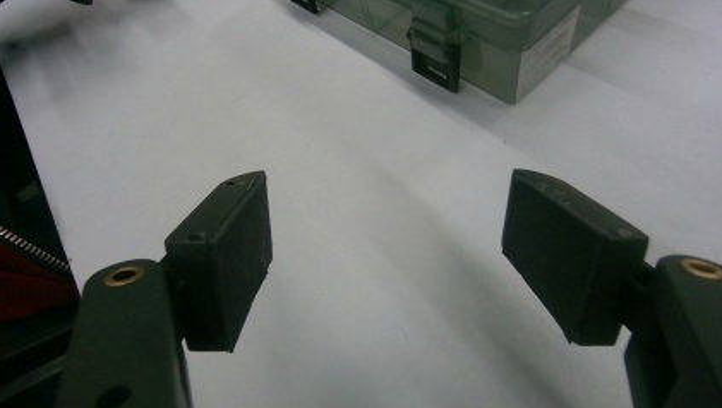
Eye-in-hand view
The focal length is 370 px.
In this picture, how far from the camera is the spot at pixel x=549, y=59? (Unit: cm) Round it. Approximately 16 centimeters.
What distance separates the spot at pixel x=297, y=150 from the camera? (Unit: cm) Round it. Approximately 19 centimeters.
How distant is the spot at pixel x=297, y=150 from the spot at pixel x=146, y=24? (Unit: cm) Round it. Approximately 21 centimeters.
